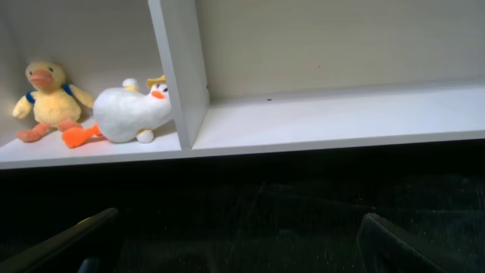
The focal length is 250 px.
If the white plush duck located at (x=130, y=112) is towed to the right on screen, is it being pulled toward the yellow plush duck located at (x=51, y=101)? No.
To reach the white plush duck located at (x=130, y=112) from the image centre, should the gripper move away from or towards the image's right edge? Away from.
